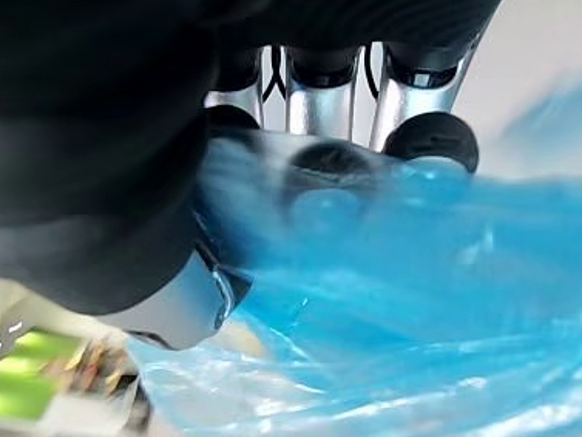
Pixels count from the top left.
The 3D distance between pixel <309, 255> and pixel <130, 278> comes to 3.7 centimetres.
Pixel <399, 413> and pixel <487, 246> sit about 4.7 centimetres from each other.
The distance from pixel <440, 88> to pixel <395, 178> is 3.0 centimetres.
